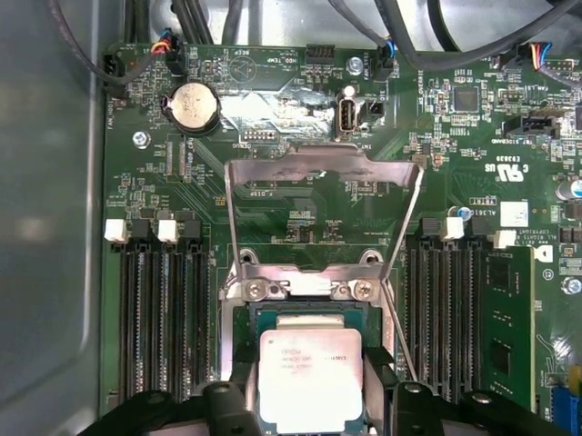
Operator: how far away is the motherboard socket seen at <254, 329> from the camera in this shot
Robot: I'd say 0.154 m.
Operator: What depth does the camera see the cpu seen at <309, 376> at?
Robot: Roughly 0.145 m from the viewpoint.
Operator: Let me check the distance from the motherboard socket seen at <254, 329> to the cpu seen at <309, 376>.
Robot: About 0.030 m apart.
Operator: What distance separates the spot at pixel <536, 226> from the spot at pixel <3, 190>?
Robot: About 0.208 m.
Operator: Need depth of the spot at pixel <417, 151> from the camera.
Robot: Roughly 0.164 m from the viewpoint.
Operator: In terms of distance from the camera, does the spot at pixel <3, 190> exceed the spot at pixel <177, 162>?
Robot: No.
